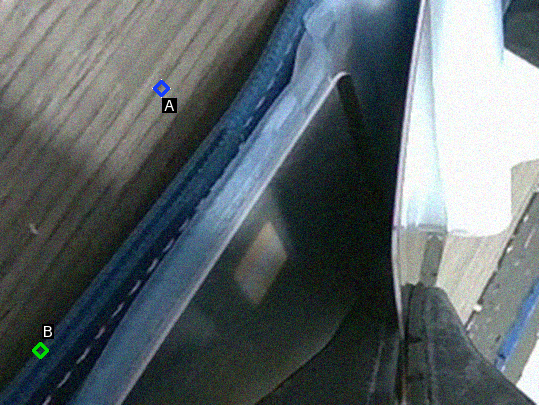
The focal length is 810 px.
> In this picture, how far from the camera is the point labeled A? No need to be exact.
10 cm
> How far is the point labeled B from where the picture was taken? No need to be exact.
10 cm
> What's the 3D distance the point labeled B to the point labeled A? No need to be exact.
3 cm
